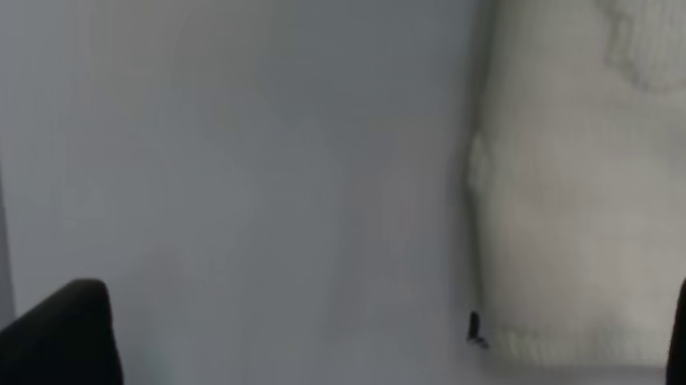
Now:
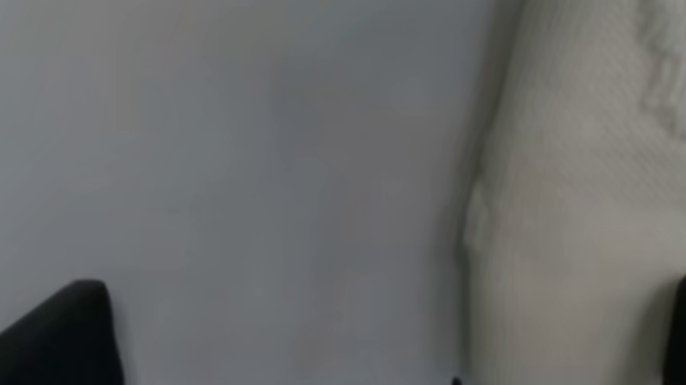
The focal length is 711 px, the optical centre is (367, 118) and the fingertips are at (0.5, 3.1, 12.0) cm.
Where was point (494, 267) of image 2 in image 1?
[496, 207]
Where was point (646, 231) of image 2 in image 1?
[623, 173]
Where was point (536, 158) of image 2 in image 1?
[523, 110]
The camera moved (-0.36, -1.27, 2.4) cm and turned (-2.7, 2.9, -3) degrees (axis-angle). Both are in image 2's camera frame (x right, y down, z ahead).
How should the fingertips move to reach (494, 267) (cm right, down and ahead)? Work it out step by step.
Same point in image 1: (496, 207)
Lens distortion: small
Without the rotation = (496, 207) rotated by (2.7, -2.9, 3) degrees = (455, 178)
Parallax in y = 178 - 267 = -89 px
Pixels from centre = 178 - 118 = 60 px
Depth = (focal length · move down - pixels from centre · move ahead) / parallax = (711 · (-1.27) - 60 · 2.4) / (-89) = (-902.97 - 144) / (-89) = -1046.97 / (-89) = 11.8 cm
Right of the camera = (x - centre x) · depth / focal length = (494 - 367) · 11.8 / 711 = 2.1 cm
Down from the camera = (y - centre y) · depth / focal length = (267 - 118) · 11.8 / 711 = 2.5 cm
Offset = (right, down, depth) - fingertips = (2.1, 2.5, 11.8) - (0.5, 3.1, 12.0) = (1.6, -0.6, -0.2) cm
Between the fingers? yes
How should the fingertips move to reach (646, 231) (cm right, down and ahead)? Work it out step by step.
Same point in image 1: (623, 173)
Lens distortion: small
Without the rotation = (623, 173) rotated by (2.7, -2.9, 3) degrees = (580, 151)
Parallax in y = 151 - 231 = -80 px
Pixels from centre = 151 - 118 = 33 px
Depth = (focal length · move down - pixels from centre · move ahead) / parallax = (711 · (-1.27) - 33 · 2.4) / (-80) = (-902.97 - 79.2) / (-80) = -982.17 / (-80) = 12.3 cm
Right of the camera = (x - centre x) · depth / focal length = (646 - 367) · 12.3 / 711 = 4.8 cm
Down from the camera = (y - centre y) · depth / focal length = (231 - 118) · 12.3 / 711 = 2.0 cm
Offset = (right, down, depth) - fingertips = (4.8, 2.0, 12.3) - (0.5, 3.1, 12.0) = (4.3, -1.1, 0.3) cm
Between the fingers? maybe
